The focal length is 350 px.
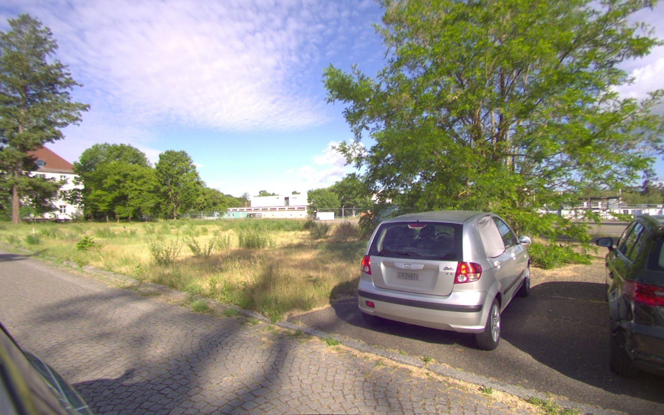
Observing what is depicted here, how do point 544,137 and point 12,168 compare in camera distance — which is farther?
point 12,168

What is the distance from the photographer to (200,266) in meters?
10.5

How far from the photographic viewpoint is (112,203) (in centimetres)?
6298

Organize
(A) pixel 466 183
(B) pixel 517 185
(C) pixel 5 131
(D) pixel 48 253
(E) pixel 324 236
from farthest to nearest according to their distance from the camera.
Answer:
(C) pixel 5 131, (E) pixel 324 236, (D) pixel 48 253, (A) pixel 466 183, (B) pixel 517 185

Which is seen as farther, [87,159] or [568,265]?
[87,159]

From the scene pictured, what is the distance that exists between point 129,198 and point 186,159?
1253 cm

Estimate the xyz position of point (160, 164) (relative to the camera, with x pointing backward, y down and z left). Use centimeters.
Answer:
(-5251, -617, 2538)

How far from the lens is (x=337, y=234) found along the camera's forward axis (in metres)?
19.9

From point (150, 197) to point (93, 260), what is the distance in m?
49.6

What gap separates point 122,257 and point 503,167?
12.1 meters

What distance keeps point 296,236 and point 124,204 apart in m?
55.7

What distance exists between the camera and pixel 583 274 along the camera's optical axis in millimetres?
7210

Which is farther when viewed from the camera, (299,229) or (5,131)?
(5,131)

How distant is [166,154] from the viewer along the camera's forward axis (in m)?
53.7

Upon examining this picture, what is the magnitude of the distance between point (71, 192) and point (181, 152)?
126ft

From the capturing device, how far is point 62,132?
48751 millimetres

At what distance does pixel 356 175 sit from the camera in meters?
9.22

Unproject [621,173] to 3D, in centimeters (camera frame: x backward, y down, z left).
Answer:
(-871, -80, -744)

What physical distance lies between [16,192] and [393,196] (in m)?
60.5

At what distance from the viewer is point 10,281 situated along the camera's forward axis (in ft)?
26.5

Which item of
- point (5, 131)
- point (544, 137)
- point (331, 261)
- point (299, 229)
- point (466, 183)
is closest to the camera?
point (544, 137)

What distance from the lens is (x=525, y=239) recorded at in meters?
5.27

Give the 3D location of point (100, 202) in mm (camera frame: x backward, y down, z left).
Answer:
(-61518, -708, 40417)
